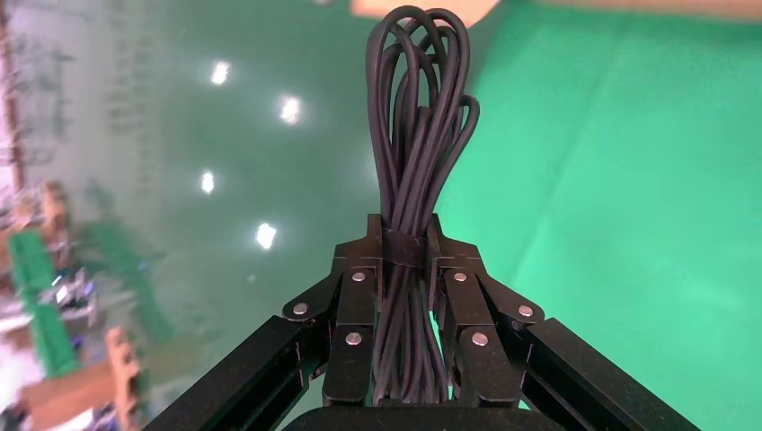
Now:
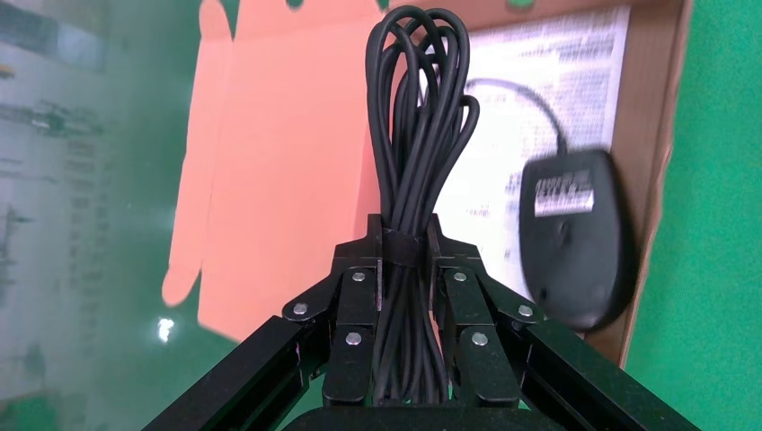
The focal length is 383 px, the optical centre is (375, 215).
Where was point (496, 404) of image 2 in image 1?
on the gripper
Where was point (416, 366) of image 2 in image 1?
moved
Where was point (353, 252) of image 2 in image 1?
on the gripper
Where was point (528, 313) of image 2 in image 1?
on the gripper
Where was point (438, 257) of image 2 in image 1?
on the gripper
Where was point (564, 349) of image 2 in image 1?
on the gripper
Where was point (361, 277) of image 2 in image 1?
on the gripper
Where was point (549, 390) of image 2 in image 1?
on the gripper
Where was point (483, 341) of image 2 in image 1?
on the gripper
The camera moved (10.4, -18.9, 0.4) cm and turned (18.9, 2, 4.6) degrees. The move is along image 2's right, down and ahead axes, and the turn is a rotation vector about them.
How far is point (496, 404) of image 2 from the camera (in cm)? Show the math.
Match in image 1: it moves with the camera, so can't triangulate
Depth by eye ~ 7.8 cm
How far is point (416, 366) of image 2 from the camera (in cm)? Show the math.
Match in image 1: it moved, so can't triangulate
Depth by eye ~ 15.1 cm
